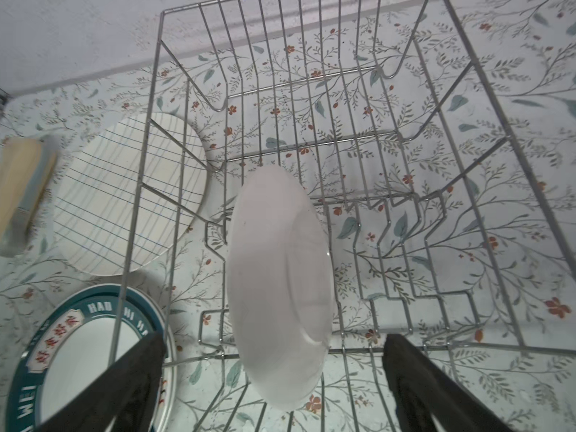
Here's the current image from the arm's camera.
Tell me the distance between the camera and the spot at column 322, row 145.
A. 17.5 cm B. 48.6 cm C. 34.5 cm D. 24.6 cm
C
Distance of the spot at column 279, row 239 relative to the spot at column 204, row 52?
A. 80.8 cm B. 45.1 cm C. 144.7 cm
B
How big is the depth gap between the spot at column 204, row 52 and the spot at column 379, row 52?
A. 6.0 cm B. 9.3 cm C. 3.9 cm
A
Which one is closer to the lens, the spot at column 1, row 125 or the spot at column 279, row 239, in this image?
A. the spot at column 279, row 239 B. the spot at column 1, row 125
A
